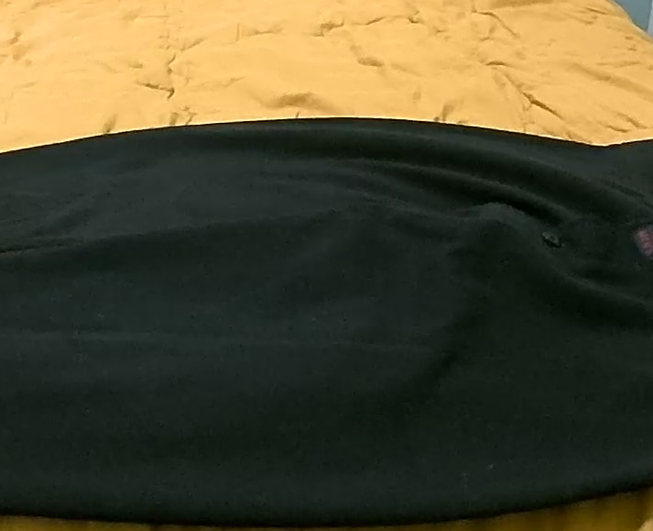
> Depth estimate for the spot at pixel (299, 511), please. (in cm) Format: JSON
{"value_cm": 25.4}
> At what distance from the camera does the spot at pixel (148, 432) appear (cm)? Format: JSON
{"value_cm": 27.5}
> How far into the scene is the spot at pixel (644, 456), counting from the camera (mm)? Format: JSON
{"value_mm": 262}
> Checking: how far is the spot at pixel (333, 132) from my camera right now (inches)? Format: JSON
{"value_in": 21.2}
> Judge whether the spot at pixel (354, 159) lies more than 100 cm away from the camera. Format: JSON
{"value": false}
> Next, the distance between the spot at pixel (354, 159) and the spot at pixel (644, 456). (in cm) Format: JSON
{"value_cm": 32.1}
